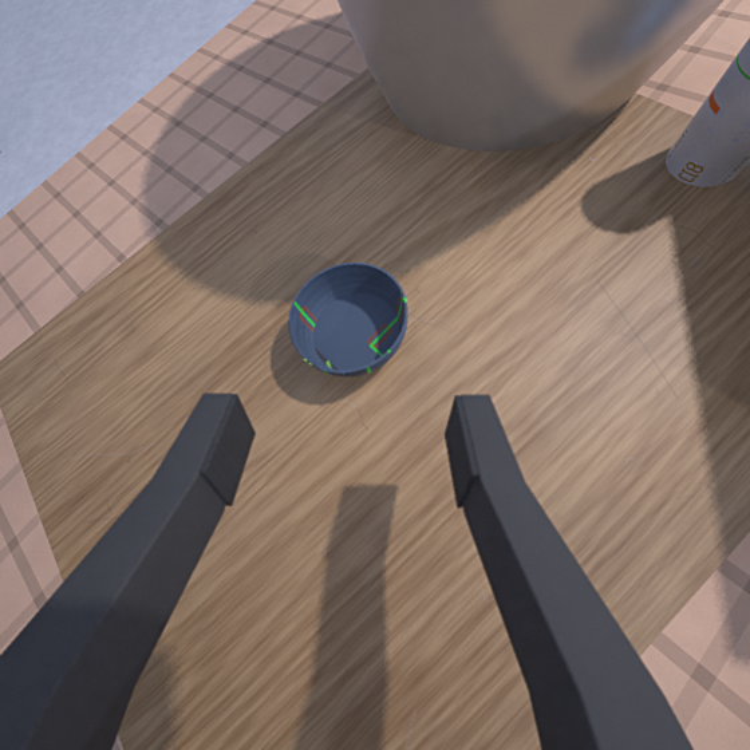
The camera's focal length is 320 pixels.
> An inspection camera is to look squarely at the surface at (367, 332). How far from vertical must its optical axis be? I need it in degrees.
0 deg
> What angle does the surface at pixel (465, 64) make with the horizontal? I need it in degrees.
73 deg
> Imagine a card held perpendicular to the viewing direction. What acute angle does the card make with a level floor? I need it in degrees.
21 deg
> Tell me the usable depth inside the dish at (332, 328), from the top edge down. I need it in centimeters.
2.0cm
